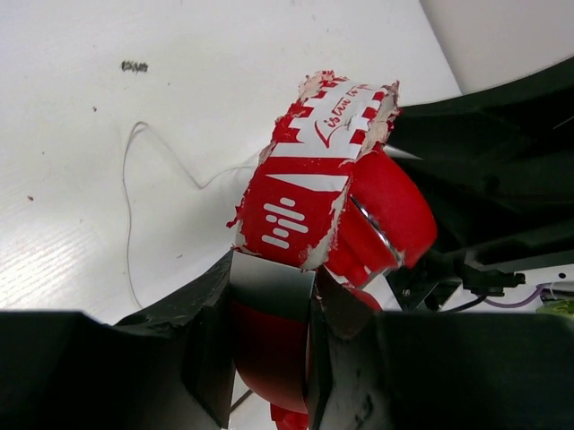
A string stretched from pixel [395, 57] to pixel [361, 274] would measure 572 millimetres.
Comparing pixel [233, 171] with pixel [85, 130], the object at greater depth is pixel [233, 171].
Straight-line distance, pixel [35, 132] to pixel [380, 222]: 357 millimetres.
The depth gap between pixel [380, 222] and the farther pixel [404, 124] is 54 millimetres.
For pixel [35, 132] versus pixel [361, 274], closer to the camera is pixel [361, 274].
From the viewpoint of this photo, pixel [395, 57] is 610 millimetres away.
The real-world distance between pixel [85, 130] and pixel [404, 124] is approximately 323 millimetres.
